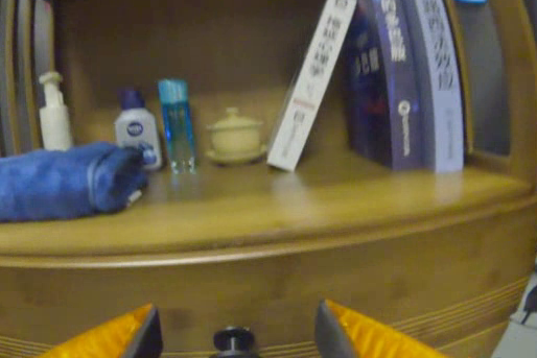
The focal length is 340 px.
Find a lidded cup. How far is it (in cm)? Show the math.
Position in the image: (235, 135)
Opposite edges: (209, 136), (261, 136)
Size in pixels = 261 - 209 = 52 px
Real size ~ 6.8 cm
Distance = focal length * real size / size in pixels = 340 * 6.8 / 52 = 44.5 cm
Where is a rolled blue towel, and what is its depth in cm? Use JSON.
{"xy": [51, 183], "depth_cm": 25.5}
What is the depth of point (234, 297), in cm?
19.7
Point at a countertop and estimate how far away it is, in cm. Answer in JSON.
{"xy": [286, 203], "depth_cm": 26.2}
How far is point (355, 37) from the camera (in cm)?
37.8
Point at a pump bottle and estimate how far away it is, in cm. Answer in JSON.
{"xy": [53, 114], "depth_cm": 42.1}
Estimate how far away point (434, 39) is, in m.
0.269
